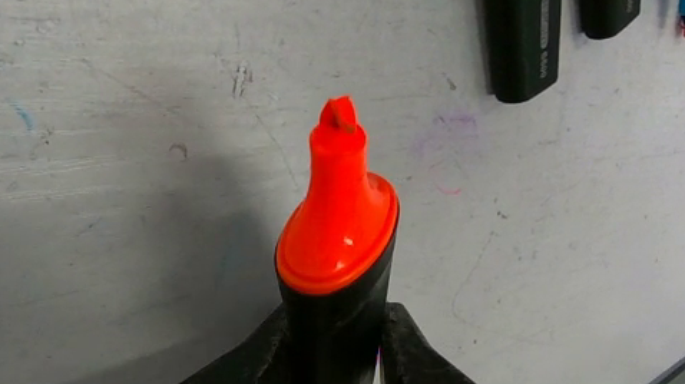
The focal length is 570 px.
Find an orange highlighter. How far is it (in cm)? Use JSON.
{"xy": [336, 245], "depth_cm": 9.2}
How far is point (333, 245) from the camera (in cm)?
9.2
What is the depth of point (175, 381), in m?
0.135
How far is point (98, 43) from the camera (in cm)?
9.9
